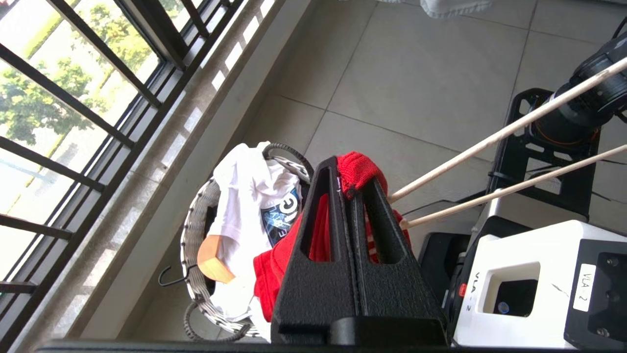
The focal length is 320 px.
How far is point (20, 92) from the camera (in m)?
0.607
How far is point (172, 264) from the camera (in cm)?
103.2
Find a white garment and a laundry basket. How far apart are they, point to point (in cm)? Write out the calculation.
White garment: pixel (260, 202), depth ≈ 72.8 cm
Laundry basket: pixel (207, 196), depth ≈ 76.8 cm
Offset across the image ≈ 13.4 cm
Depth offset = 76.8 − 72.8 = 4.0 cm
Straight-line distance = √(offset across the image² + depth offset²) = √(13.4² + 4.0²) = 14.0 cm
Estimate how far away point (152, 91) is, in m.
0.905
